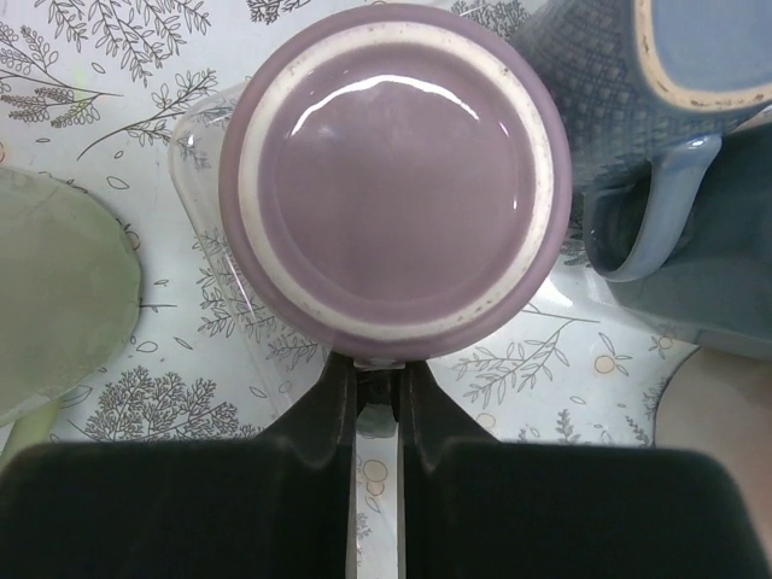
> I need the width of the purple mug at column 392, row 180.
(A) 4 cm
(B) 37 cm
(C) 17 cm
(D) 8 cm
(D)
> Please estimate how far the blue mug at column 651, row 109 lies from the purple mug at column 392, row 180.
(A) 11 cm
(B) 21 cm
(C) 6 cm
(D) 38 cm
(C)
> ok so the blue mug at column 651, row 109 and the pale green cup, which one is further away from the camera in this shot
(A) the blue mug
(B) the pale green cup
(B)
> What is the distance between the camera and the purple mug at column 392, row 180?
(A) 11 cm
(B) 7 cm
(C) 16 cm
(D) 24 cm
(A)
